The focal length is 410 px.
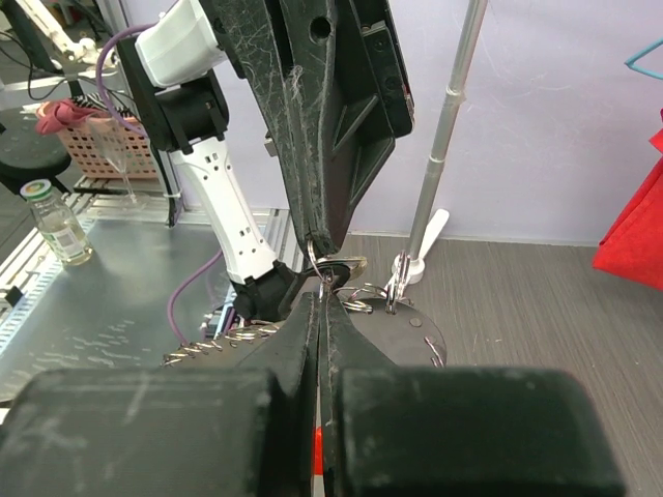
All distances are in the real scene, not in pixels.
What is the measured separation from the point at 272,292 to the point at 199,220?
389 millimetres

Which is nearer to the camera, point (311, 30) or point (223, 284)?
point (311, 30)

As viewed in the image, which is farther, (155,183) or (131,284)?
(155,183)

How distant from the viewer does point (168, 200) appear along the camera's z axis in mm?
862

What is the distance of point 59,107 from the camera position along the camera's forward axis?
83.9 cm

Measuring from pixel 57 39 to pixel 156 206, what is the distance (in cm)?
62.7

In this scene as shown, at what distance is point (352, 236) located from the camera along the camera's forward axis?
2.790 feet

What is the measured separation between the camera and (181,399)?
33mm

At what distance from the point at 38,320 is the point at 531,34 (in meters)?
0.931

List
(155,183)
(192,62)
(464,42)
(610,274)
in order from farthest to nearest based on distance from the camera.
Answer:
(155,183), (610,274), (464,42), (192,62)

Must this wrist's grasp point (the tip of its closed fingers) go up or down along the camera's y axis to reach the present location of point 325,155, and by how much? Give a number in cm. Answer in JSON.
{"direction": "up", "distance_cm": 5.2}

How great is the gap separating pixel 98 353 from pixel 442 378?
28.90 inches

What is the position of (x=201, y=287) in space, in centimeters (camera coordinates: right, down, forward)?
(-22.9, 6.3, 74.8)

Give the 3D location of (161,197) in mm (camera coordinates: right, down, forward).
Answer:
(-379, -129, 934)

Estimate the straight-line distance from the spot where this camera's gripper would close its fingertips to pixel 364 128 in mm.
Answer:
85

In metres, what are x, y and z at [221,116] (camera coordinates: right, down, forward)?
(-0.128, -0.167, 0.495)

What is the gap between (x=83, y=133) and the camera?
0.874 metres

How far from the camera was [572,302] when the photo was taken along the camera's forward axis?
72.4 centimetres

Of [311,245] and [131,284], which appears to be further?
[131,284]

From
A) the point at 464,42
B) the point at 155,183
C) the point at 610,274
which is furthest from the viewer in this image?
the point at 155,183

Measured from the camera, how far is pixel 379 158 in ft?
0.613

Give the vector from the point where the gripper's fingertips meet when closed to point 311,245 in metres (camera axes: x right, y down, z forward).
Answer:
(-0.003, -0.020, -0.002)

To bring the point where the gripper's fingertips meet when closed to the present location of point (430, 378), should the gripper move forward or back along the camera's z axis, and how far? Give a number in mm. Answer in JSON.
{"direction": "back", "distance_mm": 115}

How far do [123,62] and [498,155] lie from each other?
25.01 inches

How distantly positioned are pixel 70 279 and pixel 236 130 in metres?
0.420

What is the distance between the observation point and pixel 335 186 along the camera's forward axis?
151mm

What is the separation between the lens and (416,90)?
684 millimetres
